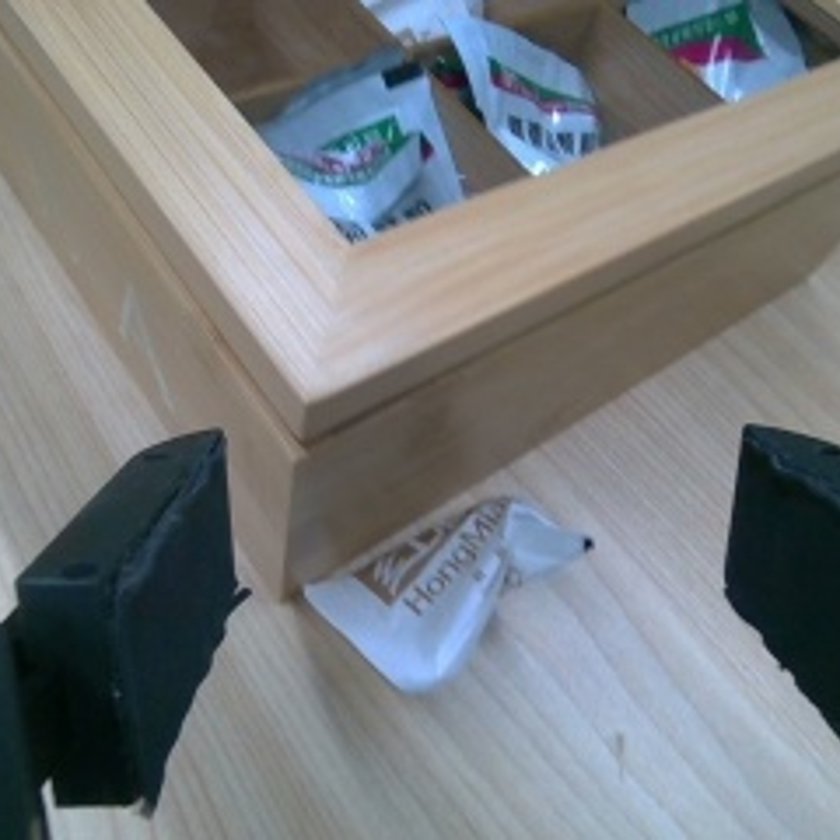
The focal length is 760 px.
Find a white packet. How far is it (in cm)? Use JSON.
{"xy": [407, 603], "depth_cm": 17.4}
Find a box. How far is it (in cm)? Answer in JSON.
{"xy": [386, 358], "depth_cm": 11.9}
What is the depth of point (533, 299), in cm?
13.3
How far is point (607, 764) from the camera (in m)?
0.180
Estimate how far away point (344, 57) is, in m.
0.199
